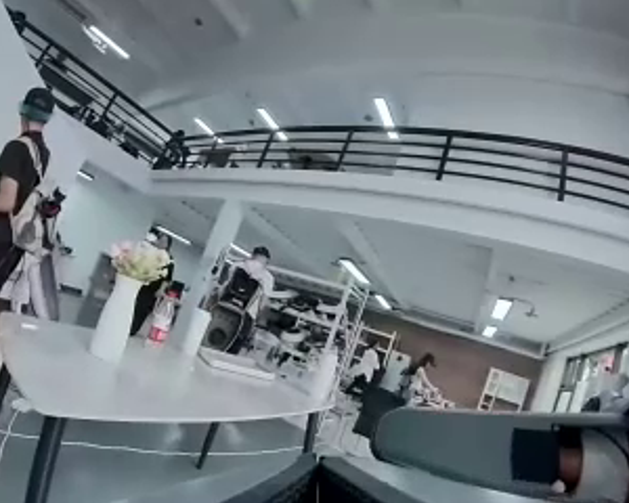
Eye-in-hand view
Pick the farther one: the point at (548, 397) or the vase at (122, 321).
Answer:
point at (548, 397)
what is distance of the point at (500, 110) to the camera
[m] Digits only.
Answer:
3.80
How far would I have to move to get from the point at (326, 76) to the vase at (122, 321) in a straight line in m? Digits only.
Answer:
5.75
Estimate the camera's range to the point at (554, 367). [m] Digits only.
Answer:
5.56
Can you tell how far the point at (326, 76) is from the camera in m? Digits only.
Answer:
5.43
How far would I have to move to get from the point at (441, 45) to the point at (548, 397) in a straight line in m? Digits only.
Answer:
6.99
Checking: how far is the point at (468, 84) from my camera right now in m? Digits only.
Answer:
4.17
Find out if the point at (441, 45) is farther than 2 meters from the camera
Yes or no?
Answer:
yes
